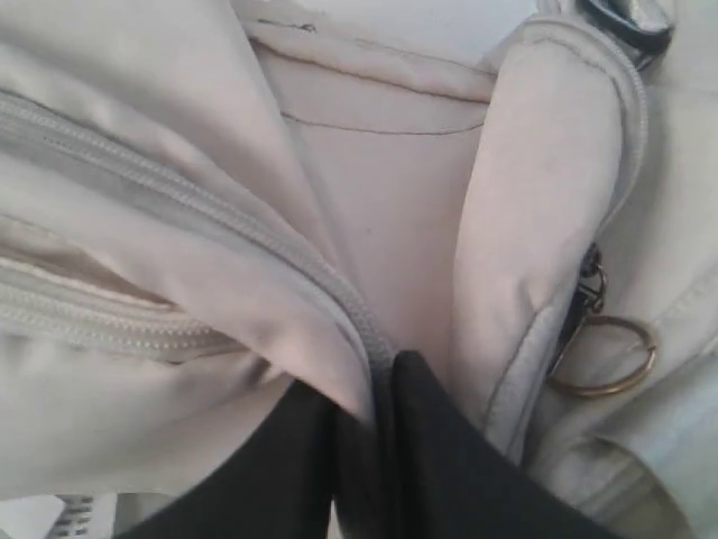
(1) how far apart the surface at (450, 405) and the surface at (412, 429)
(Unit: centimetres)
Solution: 0.8 centimetres.
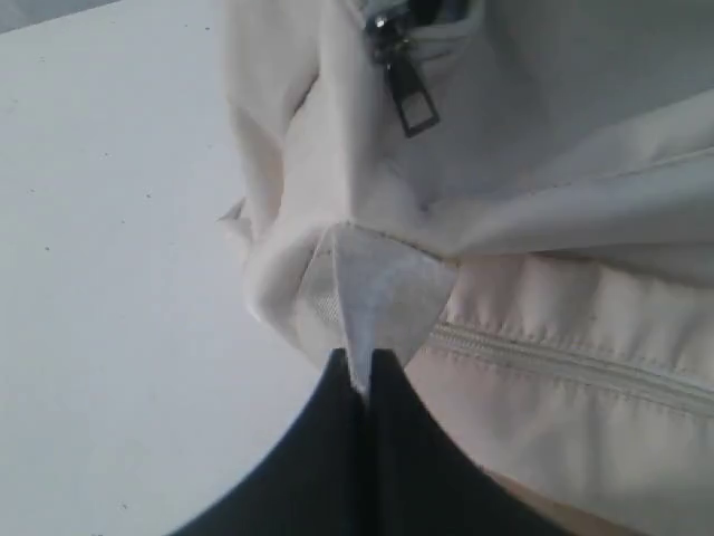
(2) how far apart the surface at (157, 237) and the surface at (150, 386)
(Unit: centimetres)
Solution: 10.2 centimetres.
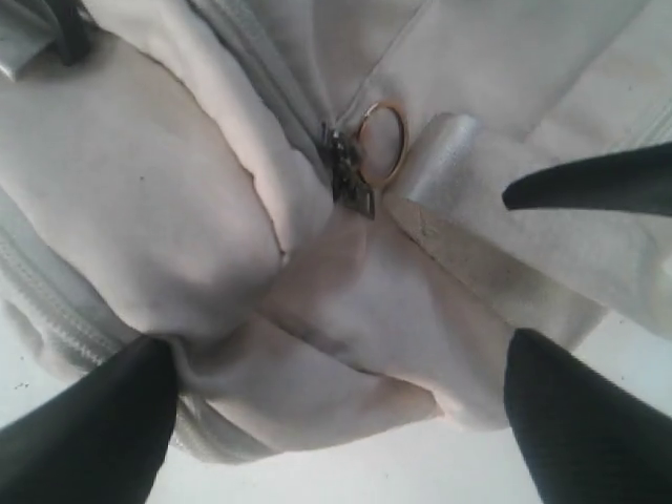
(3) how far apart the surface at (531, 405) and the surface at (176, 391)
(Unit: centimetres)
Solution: 7.8 centimetres.
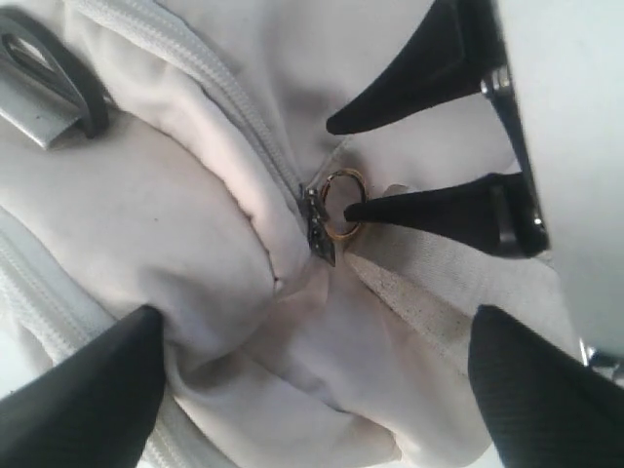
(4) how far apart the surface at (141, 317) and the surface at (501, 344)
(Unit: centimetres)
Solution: 7.8 centimetres.
